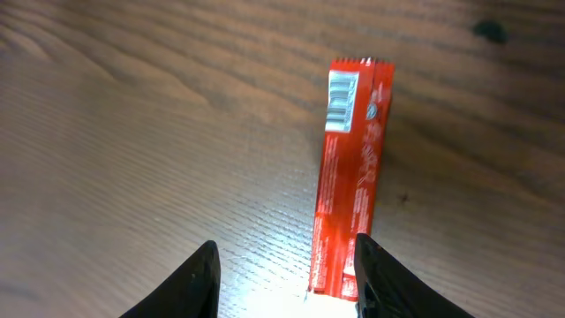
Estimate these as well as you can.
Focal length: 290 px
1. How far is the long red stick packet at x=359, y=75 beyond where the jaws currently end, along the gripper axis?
8.4 centimetres
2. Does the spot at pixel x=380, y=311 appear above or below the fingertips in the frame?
below
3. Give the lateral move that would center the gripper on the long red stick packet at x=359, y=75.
4.2 centimetres to the right
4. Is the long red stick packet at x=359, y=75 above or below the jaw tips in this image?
above
